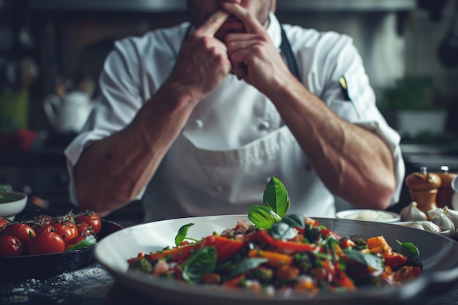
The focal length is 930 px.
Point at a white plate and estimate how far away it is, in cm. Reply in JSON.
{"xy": [369, 215], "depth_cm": 159.3}
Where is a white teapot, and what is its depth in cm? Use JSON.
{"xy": [68, 110], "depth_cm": 319.7}
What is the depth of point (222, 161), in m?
2.033
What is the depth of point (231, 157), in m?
2.025
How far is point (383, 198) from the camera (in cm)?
200.5
